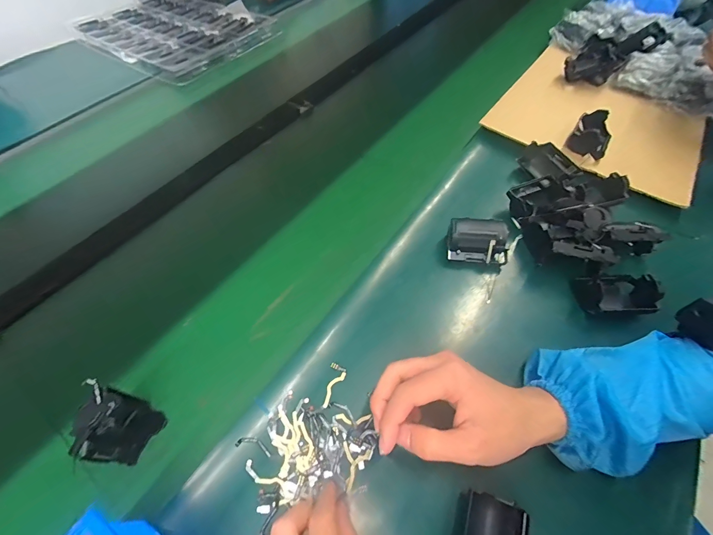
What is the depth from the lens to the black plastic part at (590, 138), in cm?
49.5
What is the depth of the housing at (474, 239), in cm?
40.2
